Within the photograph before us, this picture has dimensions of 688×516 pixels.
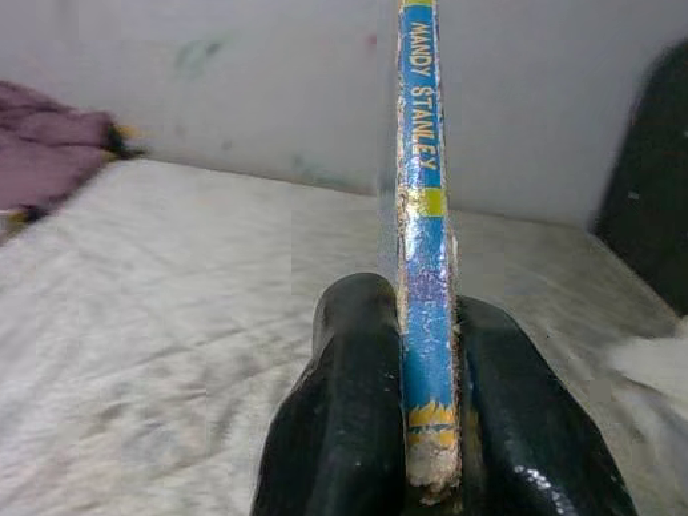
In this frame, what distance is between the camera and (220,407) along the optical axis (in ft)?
2.157

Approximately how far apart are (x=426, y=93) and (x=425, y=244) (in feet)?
0.122

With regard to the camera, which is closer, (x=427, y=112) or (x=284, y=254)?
(x=427, y=112)

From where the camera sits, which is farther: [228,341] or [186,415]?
[228,341]

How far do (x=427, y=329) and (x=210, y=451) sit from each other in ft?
1.890

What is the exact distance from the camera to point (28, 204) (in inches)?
40.36

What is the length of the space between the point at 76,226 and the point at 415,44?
1.051 metres

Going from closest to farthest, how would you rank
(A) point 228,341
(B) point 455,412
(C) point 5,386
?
(B) point 455,412, (C) point 5,386, (A) point 228,341

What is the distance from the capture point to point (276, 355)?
765 millimetres

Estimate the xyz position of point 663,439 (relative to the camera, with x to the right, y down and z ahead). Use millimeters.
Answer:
(401, 228, 645)

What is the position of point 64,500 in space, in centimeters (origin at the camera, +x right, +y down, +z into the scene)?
(-26.2, 22.9, 51.9)

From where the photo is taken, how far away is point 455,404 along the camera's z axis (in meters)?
0.071

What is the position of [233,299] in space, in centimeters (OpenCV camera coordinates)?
(-17.7, 6.8, 88.1)

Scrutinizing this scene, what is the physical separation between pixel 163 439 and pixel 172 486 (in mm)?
67

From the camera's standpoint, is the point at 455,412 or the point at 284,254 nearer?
the point at 455,412

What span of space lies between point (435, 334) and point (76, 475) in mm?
582

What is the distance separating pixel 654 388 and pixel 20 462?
0.738 m

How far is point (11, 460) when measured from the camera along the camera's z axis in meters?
0.553

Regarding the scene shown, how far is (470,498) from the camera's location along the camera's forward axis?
2.53 inches

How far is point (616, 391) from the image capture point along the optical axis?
2.470ft

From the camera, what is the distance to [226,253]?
102.2cm

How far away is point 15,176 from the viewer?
3.676ft

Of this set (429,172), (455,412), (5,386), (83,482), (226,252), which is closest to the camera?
(455,412)
